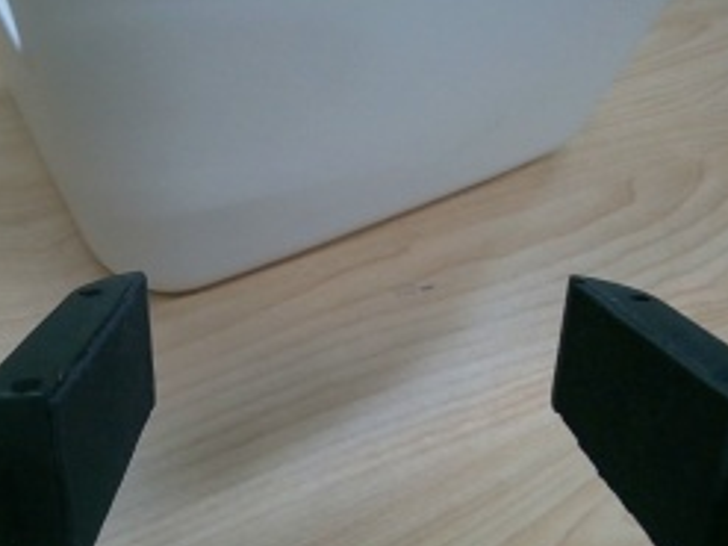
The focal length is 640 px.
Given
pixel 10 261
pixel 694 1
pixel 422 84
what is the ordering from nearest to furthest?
pixel 422 84, pixel 10 261, pixel 694 1

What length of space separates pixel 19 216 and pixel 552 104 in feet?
0.73

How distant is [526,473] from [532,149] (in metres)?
0.15

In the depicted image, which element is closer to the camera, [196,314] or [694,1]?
[196,314]

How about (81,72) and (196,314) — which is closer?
(81,72)

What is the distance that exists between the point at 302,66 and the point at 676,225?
0.743ft

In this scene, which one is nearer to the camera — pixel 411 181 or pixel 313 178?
pixel 313 178

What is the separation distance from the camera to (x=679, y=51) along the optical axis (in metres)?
0.42

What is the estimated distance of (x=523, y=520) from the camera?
220mm

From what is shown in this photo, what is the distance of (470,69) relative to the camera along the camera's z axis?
218 millimetres

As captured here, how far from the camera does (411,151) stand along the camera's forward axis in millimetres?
240

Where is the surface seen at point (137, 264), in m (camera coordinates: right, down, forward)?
(-0.079, -0.003, 0.216)

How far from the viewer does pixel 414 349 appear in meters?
0.25

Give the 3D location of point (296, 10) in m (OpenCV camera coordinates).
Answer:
(-0.017, -0.063, 0.154)

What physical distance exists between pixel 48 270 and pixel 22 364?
0.18 metres

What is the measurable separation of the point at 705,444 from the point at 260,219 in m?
0.17

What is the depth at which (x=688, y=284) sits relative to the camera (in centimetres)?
30.2

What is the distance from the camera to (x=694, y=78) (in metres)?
0.41

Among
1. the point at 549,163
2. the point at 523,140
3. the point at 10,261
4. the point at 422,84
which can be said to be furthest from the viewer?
the point at 549,163

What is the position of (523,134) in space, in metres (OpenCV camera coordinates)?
(0.067, -0.059, 0.282)

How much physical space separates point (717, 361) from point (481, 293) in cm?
19.4

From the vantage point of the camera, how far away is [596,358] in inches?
3.74

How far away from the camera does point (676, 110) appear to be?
1.252ft
